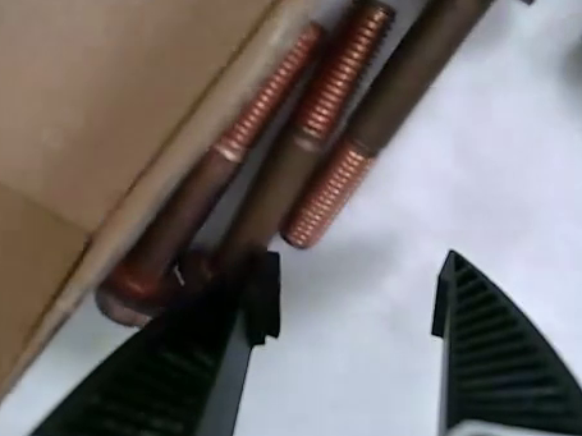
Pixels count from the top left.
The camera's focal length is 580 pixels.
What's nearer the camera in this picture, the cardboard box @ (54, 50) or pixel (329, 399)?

cardboard box @ (54, 50)

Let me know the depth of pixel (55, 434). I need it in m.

0.082

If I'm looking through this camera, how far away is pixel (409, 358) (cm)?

15.4

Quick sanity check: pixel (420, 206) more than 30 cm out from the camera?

no

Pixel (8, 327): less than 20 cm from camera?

yes

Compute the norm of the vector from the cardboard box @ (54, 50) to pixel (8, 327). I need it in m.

0.054

